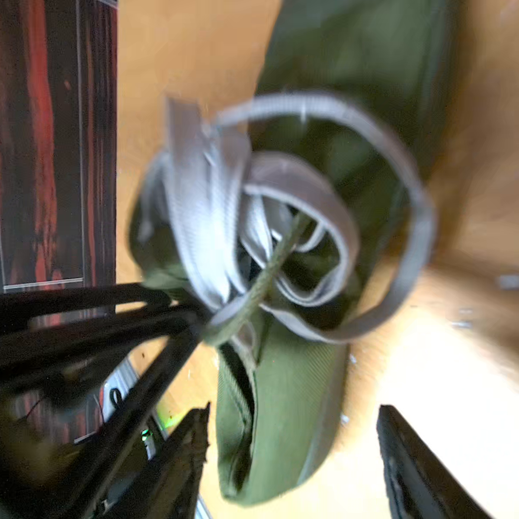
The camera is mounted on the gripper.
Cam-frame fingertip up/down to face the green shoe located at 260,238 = up
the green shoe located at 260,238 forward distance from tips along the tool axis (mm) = 28
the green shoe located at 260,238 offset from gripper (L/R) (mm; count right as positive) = -8
